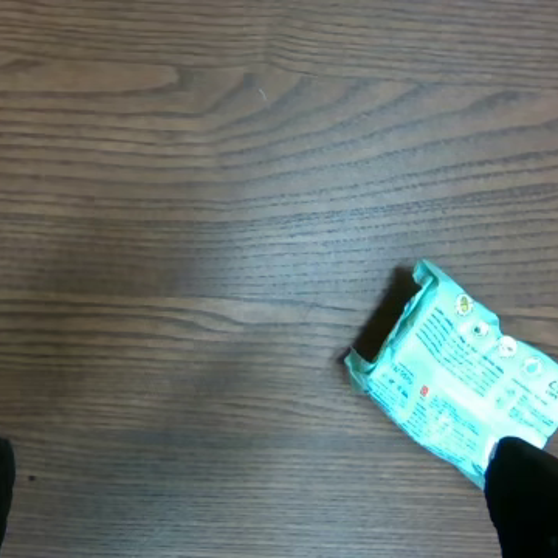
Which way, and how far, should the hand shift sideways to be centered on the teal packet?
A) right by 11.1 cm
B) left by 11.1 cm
A
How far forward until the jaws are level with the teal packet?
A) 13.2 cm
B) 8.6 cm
A
